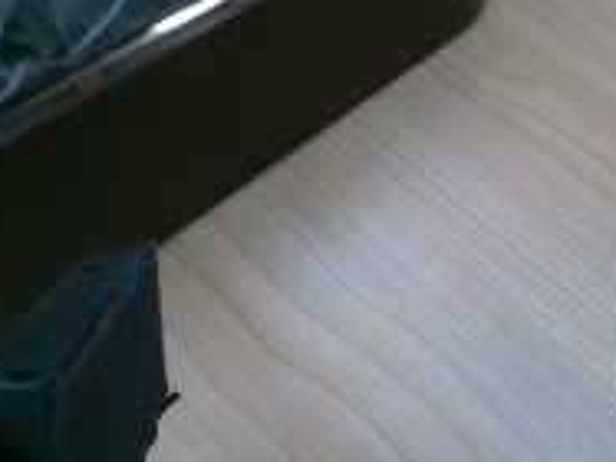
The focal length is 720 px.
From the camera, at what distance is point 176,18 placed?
0.156 meters

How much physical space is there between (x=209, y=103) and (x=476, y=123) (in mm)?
92

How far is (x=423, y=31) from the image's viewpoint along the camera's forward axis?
229 mm

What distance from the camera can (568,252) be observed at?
0.200 m

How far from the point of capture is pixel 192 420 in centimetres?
17.2

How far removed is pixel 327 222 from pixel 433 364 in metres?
0.050

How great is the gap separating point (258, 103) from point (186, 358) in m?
0.068

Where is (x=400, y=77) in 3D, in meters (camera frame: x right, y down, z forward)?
(0.031, -0.051, 0.236)

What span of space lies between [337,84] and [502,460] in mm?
114

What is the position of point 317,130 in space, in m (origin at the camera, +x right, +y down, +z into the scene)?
(0.003, -0.031, 0.220)

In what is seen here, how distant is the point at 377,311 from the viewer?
189 mm

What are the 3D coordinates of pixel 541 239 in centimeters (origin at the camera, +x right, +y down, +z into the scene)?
(6.7, 0.2, 20.3)

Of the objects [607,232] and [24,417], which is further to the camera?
[607,232]

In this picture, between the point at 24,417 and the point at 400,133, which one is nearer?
the point at 24,417

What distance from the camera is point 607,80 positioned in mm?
238

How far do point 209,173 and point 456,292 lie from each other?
0.074m

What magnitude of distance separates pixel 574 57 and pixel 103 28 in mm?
159

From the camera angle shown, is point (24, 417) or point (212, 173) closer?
point (24, 417)

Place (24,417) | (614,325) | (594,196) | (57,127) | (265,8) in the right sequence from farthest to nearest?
1. (594,196)
2. (614,325)
3. (265,8)
4. (57,127)
5. (24,417)

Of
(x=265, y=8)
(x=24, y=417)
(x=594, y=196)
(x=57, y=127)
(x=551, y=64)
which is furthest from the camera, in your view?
(x=551, y=64)

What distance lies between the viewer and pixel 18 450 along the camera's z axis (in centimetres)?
6.7

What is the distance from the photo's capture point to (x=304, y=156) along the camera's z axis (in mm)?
217

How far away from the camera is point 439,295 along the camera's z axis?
0.631 feet
